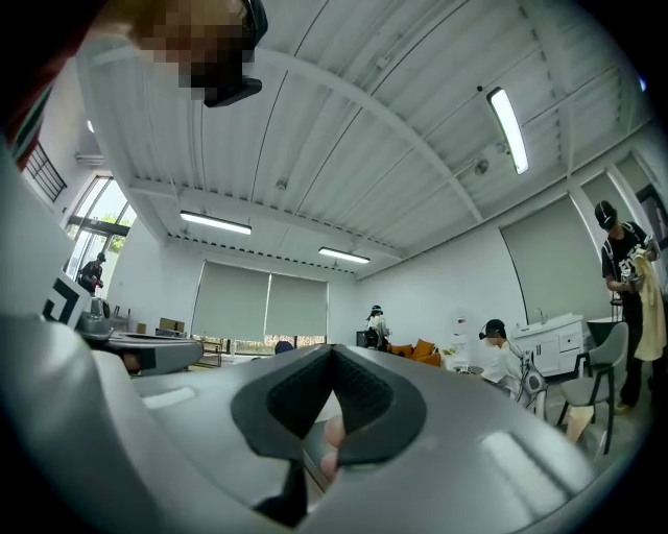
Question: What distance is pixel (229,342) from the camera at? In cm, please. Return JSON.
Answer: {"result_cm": 290.8}

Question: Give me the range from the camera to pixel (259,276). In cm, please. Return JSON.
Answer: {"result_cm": 370.6}

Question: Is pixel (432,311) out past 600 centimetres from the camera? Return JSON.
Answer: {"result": false}

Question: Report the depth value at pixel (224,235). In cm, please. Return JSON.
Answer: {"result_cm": 276.4}

